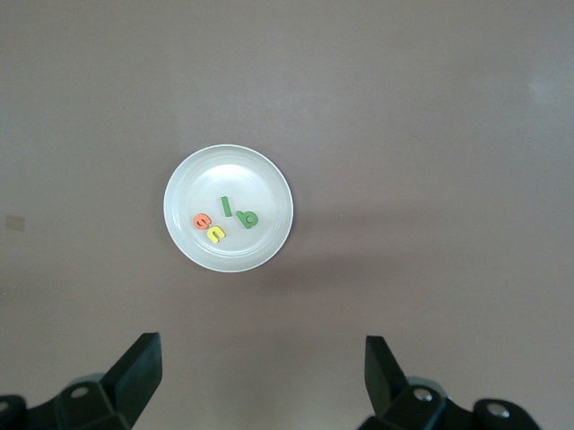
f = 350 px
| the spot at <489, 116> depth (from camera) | 53.0 cm |
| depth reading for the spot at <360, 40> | 51.3 cm |
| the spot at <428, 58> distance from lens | 51.7 cm |
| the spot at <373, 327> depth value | 58.5 cm |
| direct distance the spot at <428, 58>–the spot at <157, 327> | 61.2 cm |
